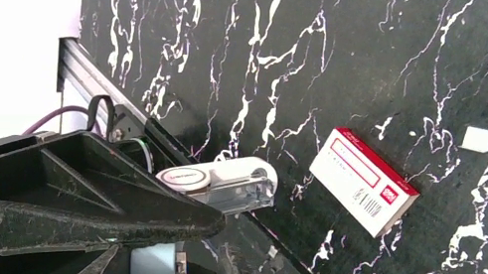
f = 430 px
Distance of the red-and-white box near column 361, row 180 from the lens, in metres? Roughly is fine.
Depth: 0.28 metres.

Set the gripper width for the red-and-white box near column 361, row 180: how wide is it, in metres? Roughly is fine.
About 0.04 metres.

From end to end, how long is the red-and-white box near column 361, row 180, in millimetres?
around 69 millimetres

